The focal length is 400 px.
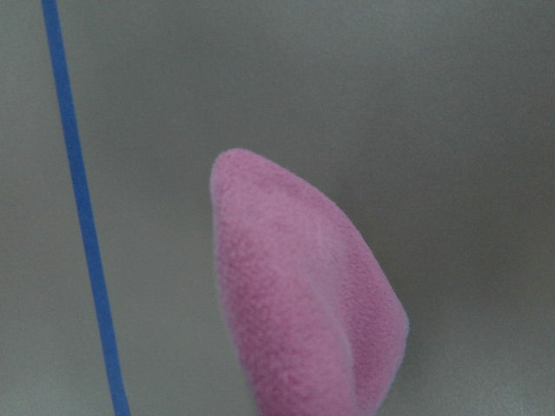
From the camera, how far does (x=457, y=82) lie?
8.12 inches

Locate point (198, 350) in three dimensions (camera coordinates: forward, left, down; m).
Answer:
(0.240, 0.048, 0.086)

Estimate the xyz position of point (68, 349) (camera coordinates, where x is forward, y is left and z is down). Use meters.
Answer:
(0.256, 0.135, 0.092)

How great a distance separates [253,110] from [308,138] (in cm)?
3.5

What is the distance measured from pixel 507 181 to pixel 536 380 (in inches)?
4.13

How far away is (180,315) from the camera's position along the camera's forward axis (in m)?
0.241

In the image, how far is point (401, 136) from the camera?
0.212 metres

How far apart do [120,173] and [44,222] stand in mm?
61

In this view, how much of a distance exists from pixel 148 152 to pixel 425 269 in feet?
0.561

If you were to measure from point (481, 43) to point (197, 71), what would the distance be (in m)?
0.152

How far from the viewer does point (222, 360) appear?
0.779ft

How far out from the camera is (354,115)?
21.6 cm

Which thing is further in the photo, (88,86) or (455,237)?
(88,86)

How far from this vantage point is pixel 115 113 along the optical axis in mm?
241

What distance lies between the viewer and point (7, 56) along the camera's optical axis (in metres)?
0.253

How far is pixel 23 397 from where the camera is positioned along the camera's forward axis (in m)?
0.264

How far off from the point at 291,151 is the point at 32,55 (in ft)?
0.574

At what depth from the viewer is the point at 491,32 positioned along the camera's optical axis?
0.202 metres

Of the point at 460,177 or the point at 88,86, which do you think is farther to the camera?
the point at 88,86

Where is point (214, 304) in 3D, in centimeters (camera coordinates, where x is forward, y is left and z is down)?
(23.7, 3.8, 5.8)

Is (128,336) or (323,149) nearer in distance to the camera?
(323,149)
